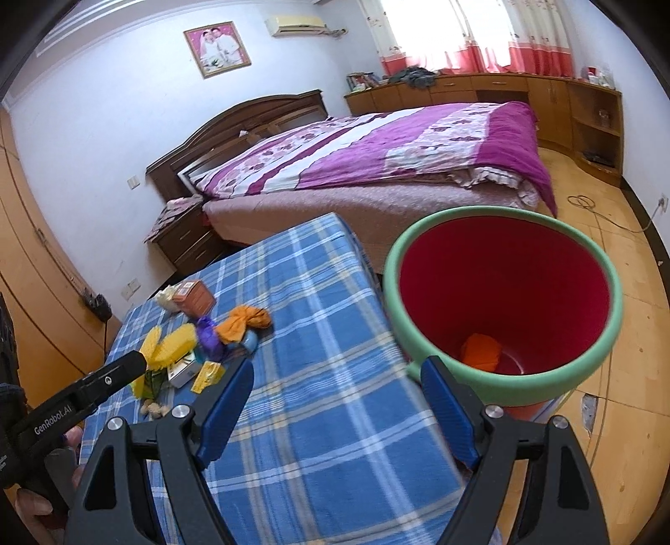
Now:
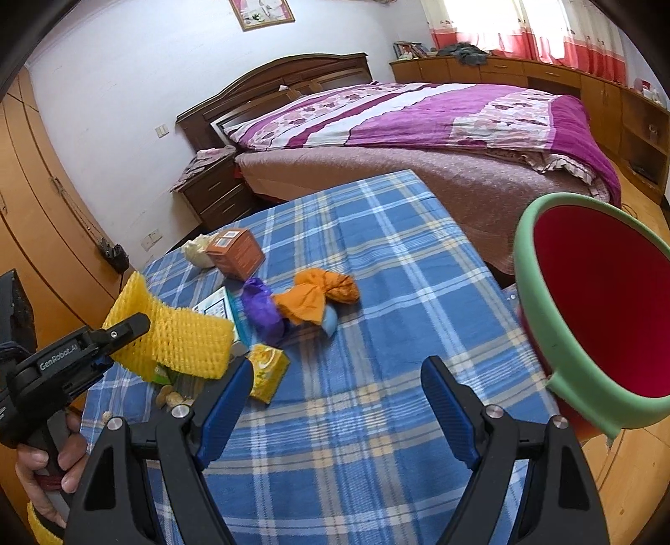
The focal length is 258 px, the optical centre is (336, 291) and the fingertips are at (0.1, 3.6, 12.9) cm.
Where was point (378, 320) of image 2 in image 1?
[284, 337]
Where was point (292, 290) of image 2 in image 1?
[224, 321]
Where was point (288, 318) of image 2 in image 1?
[222, 341]
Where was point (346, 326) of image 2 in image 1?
[264, 344]
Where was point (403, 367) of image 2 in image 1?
[297, 367]
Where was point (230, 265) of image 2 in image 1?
[189, 308]
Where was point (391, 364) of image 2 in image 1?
[289, 366]
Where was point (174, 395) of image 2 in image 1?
[154, 404]
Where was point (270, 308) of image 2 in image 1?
[214, 336]
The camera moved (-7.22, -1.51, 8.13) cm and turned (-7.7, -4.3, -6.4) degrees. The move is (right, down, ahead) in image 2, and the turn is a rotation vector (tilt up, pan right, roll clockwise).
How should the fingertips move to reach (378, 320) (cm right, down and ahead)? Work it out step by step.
Match in image 1: (284, 337)
Lens distortion: small
Without the rotation = (284, 337) rotated by (7.7, 4.3, 6.4) degrees = (302, 297)
Parallax in x = 302 - 378 = -76 px
Pixels from centre = 302 - 336 = -34 px
Depth = (focal length · move right - pixels from centre · move ahead) / parallax = (258 · (-7.22) - (-34) · 8.13) / (-76) = (-1862.76 - (-276.42)) / (-76) = -1586.34 / (-76) = 20.9 cm
Right of the camera = (x - centre x) · depth / focal length = (378 - 336) · 20.9 / 258 = 3.4 cm
Down from the camera = (y - centre y) · depth / focal length = (320 - 291) · 20.9 / 258 = 2.3 cm
Offset = (right, down, depth) - fingertips = (3.4, 2.3, 20.9) - (0.1, 3.6, 12.9) = (3.3, -1.3, 8.0) cm
Would closing now pinch that exact spot? no
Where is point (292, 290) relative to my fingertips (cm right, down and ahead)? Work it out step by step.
Match in image 1: (224, 321)
Lens distortion: too large to triangulate
Depth by eye ≈ 20.1 cm
Right of the camera = (x - centre x) · depth / focal length = (292 - 336) · 20.1 / 258 = -3.4 cm
Down from the camera = (y - centre y) · depth / focal length = (290 - 291) · 20.1 / 258 = -0.1 cm
Offset = (right, down, depth) - fingertips = (-3.4, -0.1, 20.1) - (0.1, 3.6, 12.9) = (-3.5, -3.7, 7.2) cm
Would closing now pinch that exact spot? no
